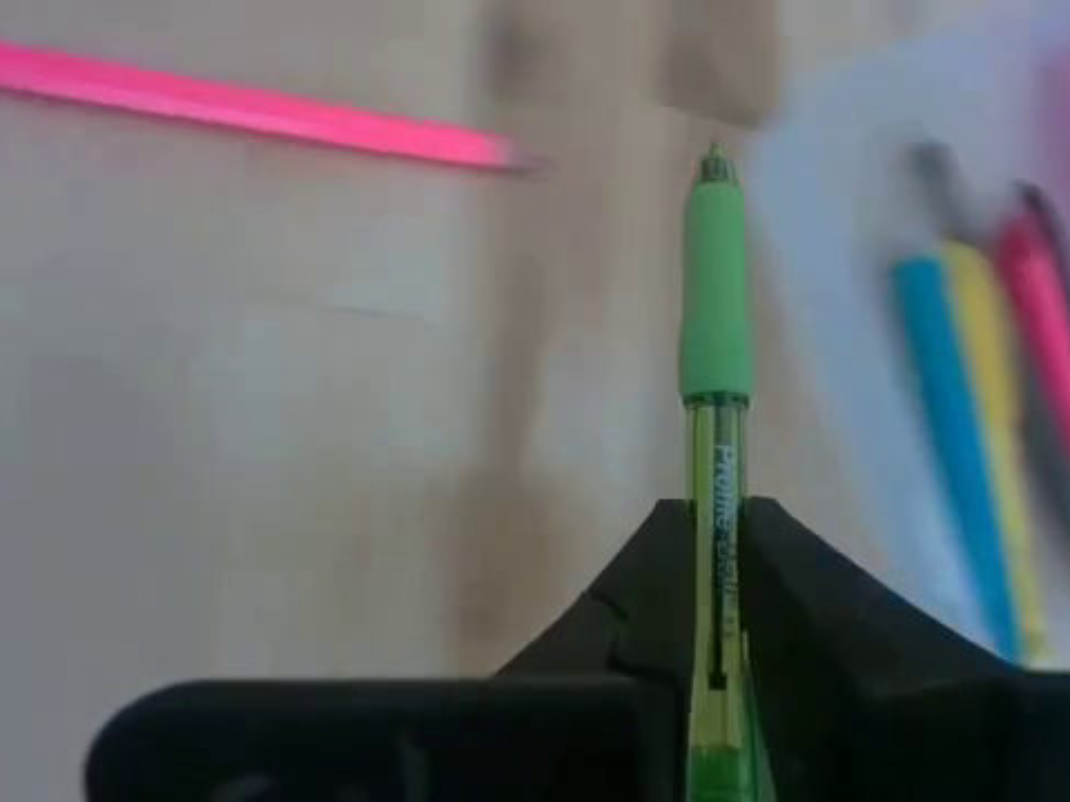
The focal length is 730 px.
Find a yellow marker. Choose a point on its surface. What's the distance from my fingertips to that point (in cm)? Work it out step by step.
Where the fingertips would meet: pixel (709, 530), depth ≈ 10.9 cm
Yellow marker: pixel (986, 344), depth ≈ 19.5 cm
Ahead = object depth - fingertip depth = 19.5 - 10.9 = 8.6 cm
Right of the fingertips ≈ 8.3 cm
Down from the fingertips ≈ -3.6 cm
Straight-line distance = √(ahead² + right² + down²) = √(8.6² + 8.3² + (-3.6)²) = 12.5 cm
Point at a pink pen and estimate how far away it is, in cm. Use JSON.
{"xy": [1026, 257], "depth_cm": 20.5}
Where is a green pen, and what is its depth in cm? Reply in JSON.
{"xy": [723, 756], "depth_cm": 8.6}
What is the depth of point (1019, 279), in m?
0.21
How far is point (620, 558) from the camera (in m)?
0.09
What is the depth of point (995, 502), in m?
0.20
